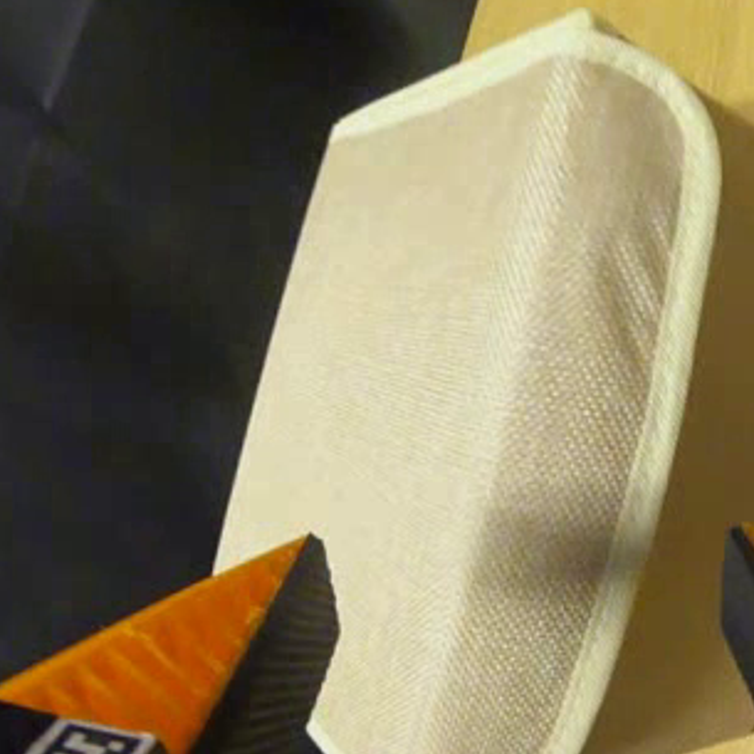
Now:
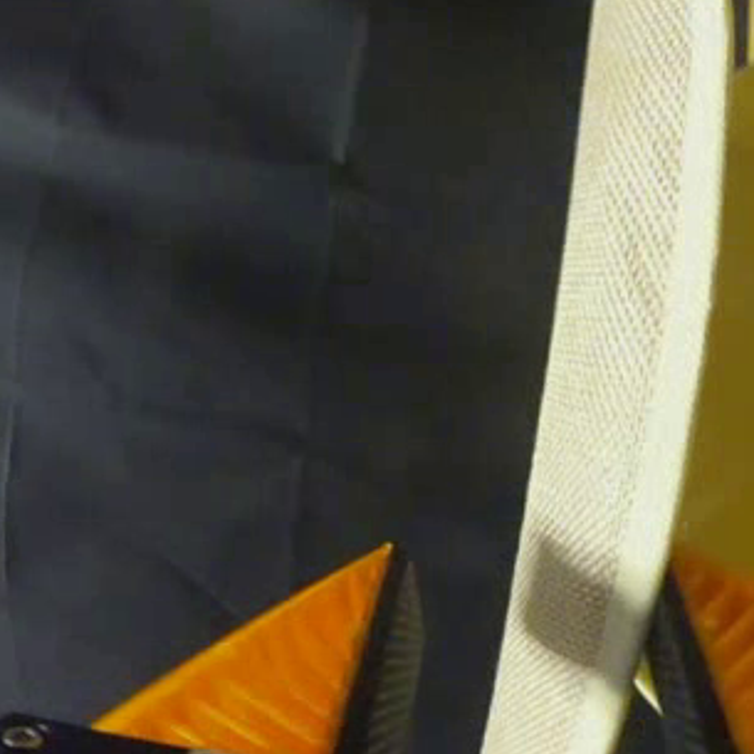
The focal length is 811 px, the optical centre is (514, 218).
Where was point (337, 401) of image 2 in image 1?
[0, 354]
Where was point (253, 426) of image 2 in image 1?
out of view
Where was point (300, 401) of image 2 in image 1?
out of view
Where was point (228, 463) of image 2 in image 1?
out of view
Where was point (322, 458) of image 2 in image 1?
out of view
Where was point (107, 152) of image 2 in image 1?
out of view
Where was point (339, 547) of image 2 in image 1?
out of view
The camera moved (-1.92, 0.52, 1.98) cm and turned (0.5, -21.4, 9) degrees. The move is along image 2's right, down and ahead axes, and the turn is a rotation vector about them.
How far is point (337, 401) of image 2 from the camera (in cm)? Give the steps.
Same point in image 1: (0, 354)
Lens distortion: too large to triangulate
Depth by eye ≈ 86.5 cm
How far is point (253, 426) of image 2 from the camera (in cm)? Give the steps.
Same point in image 1: out of view, so can't triangulate
Depth by eye ≈ 84.9 cm
